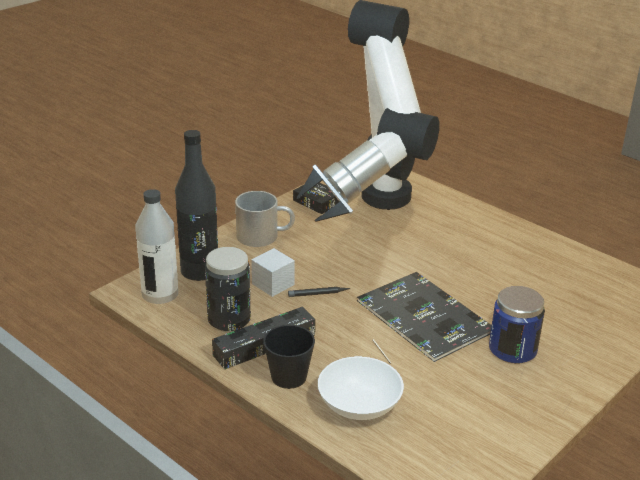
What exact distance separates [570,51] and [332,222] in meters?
2.344

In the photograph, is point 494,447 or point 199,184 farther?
point 199,184

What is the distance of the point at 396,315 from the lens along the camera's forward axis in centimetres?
179.8

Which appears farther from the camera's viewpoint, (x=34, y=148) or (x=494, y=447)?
(x=34, y=148)

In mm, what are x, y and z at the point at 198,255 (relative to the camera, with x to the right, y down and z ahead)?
(-234, 30, 1863)

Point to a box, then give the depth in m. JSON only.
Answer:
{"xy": [316, 198], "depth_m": 2.118}

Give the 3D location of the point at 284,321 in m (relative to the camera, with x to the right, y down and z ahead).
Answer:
(-0.063, 0.145, 1.728)

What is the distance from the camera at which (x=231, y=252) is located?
1.731 metres

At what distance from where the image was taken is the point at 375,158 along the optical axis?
1784mm

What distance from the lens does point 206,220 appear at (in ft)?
6.000

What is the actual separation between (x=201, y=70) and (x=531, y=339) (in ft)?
9.585

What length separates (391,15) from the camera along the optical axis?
1.828 metres

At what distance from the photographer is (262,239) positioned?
1.994 metres

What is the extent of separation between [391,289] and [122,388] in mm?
967

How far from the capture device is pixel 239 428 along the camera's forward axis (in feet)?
7.890

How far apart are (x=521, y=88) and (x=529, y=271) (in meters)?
2.411

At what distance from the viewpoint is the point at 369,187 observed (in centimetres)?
215.0

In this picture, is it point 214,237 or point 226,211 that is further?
point 226,211
